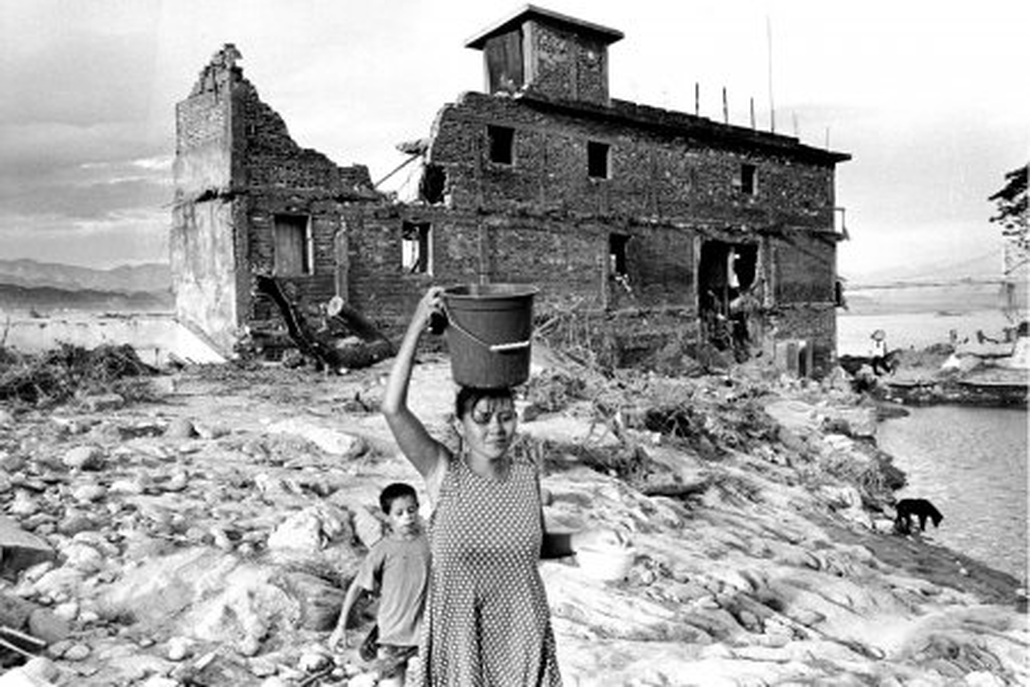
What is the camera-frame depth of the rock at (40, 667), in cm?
346.3
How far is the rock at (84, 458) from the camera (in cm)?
647.3
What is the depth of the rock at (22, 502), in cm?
531.2
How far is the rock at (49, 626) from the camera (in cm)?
384.2
